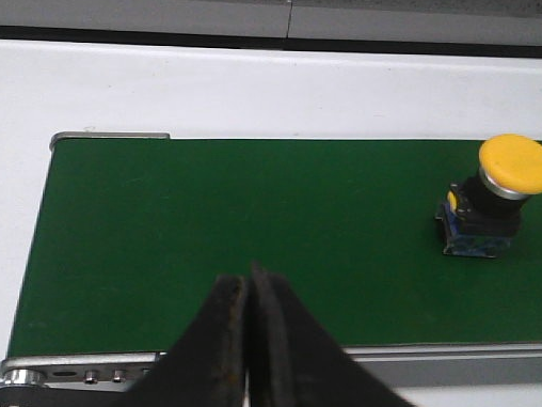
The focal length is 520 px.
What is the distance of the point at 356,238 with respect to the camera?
322 mm

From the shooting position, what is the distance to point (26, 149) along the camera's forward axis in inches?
16.49

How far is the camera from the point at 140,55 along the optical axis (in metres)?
0.503

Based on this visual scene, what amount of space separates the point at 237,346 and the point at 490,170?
0.224 meters

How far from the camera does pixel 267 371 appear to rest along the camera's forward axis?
9.4cm

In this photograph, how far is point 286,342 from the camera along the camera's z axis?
86 mm

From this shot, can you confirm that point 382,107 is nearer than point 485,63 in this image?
Yes

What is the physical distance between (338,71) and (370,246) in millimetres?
255

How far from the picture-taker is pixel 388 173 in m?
0.356

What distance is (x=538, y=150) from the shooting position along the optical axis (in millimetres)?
278

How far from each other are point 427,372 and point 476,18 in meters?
0.356

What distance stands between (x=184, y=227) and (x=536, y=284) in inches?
8.21

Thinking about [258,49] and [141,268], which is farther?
[258,49]

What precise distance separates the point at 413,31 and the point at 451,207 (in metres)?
0.286

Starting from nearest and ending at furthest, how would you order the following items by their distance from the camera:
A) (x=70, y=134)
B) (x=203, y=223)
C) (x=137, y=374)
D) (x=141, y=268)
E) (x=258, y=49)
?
(x=137, y=374)
(x=141, y=268)
(x=203, y=223)
(x=70, y=134)
(x=258, y=49)

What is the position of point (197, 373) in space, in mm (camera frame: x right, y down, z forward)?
(-11, 24, 76)

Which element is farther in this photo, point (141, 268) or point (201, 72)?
point (201, 72)

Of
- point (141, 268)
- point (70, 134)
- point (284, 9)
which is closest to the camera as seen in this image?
point (141, 268)

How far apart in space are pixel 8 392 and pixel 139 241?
0.100 metres

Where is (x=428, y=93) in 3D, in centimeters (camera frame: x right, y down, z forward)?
(15.2, -10.7, 51.4)

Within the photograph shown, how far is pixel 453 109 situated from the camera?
1.653ft

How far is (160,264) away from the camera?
0.297 m

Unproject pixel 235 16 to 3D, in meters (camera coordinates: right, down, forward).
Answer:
(-0.034, -0.180, 0.500)
